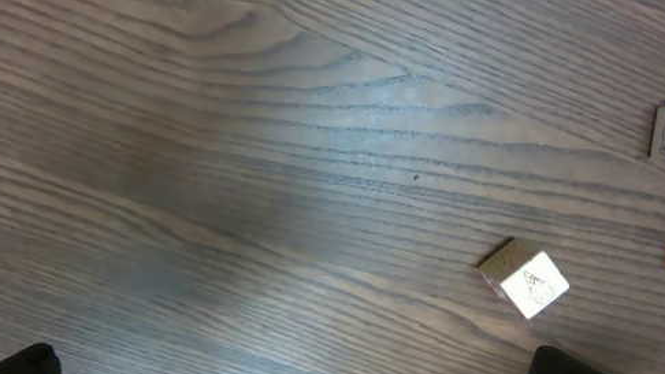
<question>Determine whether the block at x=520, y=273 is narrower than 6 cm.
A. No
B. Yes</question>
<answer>B</answer>
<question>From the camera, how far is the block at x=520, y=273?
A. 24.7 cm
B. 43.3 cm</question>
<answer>A</answer>
